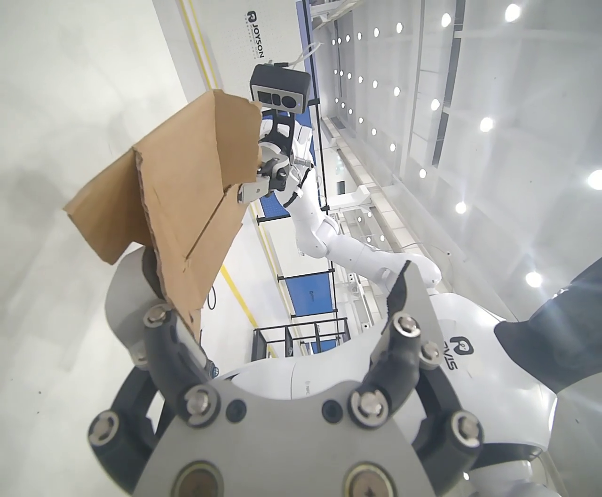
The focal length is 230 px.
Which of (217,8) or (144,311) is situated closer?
(144,311)

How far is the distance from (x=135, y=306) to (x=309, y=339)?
384.4 cm

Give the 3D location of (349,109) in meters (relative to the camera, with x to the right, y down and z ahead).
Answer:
(1.892, -4.346, 6.713)

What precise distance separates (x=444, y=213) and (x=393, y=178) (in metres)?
1.749

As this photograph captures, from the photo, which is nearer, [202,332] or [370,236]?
[202,332]

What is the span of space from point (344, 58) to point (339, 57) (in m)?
0.125

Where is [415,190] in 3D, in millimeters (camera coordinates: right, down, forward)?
(3075, -1490, 5340)

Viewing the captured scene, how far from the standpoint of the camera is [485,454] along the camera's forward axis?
0.969 feet

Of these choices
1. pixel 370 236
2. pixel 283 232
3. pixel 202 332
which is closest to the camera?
pixel 202 332

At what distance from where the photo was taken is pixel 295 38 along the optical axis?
2148 mm

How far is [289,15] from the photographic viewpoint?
2035mm

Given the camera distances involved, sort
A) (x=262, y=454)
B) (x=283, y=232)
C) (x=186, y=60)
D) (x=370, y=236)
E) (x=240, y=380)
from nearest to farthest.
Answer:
(x=262, y=454), (x=240, y=380), (x=186, y=60), (x=283, y=232), (x=370, y=236)

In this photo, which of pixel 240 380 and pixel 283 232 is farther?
pixel 283 232

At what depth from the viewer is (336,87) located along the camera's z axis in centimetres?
649.5

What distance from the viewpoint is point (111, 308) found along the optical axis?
3.25 inches

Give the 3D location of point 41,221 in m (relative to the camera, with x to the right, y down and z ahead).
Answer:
(-0.232, -0.030, 0.196)

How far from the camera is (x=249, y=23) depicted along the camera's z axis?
209.3 centimetres

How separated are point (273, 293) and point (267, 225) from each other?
48.43 inches

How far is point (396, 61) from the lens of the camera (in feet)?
15.648

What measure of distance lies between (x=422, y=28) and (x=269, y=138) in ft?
20.296

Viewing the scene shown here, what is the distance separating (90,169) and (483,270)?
210.96 inches

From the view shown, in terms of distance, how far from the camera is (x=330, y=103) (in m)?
6.770

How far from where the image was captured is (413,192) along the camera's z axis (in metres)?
5.435
